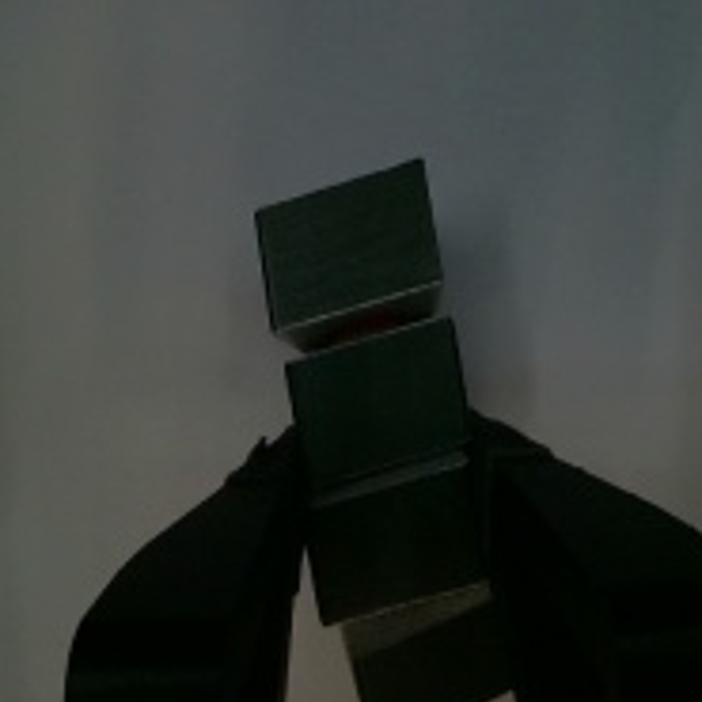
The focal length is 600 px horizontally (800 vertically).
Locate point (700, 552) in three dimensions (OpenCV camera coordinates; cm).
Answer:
(4.7, 2.0, 7.9)

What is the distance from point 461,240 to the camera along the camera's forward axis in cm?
17.7

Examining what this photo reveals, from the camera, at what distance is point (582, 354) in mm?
173

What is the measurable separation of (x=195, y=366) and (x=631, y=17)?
15.0 cm

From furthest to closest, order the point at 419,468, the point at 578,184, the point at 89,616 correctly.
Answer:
the point at 578,184
the point at 419,468
the point at 89,616

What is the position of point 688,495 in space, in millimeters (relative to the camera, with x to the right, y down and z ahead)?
(99, 32, 171)

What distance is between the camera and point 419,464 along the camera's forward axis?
120 mm

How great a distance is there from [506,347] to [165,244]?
0.358ft

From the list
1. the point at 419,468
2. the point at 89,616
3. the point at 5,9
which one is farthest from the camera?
the point at 5,9

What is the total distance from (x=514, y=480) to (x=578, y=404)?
80mm

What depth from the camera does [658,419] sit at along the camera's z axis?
171 millimetres

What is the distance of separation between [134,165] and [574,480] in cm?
15.2

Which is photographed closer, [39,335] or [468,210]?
[468,210]

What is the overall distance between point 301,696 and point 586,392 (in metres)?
0.112

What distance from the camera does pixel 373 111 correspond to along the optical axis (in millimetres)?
179

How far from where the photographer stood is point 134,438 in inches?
7.66

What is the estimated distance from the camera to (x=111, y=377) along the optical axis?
0.195 metres

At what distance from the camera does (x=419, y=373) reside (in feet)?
0.397

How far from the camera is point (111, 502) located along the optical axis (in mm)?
197

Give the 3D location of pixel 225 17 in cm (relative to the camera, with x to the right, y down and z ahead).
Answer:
(-3.8, -7.6, 18.4)

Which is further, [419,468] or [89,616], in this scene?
[419,468]

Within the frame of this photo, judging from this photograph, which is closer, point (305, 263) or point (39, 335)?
point (305, 263)

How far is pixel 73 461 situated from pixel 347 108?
0.125m
